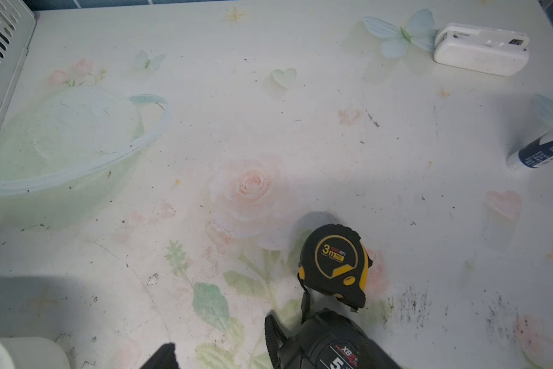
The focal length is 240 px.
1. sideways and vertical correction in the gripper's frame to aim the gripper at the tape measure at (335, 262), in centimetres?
right 7, down 4
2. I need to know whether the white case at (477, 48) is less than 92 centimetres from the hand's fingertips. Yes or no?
yes
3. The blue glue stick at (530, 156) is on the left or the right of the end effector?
right
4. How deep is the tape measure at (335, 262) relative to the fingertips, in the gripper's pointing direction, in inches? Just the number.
4
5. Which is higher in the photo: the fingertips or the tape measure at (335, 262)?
the tape measure at (335, 262)
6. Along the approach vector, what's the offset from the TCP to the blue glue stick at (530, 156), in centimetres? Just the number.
20
